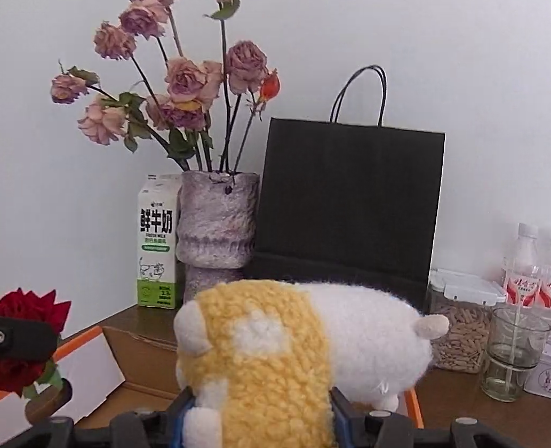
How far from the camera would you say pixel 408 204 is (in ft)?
1.677

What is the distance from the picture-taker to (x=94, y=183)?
824 millimetres

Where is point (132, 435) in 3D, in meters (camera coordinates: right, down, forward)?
(-0.032, 0.046, 0.075)

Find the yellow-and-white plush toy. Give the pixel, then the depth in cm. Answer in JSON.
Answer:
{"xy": [278, 375], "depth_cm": 11.6}

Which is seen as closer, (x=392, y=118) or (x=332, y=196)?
(x=332, y=196)

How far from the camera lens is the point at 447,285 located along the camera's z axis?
1.665 feet

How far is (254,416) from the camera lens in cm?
10.5

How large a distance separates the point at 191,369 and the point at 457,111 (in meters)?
0.608

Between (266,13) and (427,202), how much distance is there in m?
0.454

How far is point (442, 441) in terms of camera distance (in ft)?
0.260

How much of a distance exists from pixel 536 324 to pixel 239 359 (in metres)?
0.483

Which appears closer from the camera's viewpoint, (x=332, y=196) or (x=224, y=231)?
(x=332, y=196)

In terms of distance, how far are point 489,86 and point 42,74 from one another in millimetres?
1005

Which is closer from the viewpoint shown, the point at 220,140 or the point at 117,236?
the point at 220,140

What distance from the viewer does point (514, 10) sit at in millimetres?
527

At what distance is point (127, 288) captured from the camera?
81.7 cm

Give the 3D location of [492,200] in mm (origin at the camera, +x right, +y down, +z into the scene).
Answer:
(348, -52, 575)

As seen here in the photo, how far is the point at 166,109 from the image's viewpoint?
0.511 meters
